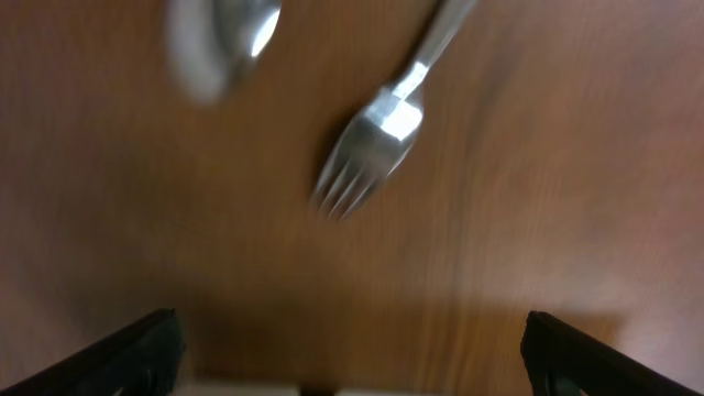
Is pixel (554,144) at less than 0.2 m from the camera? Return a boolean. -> True
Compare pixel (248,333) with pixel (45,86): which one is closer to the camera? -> Pixel (45,86).
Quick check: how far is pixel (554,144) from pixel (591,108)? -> About 0.020 m.
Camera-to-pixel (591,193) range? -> About 0.165 m.
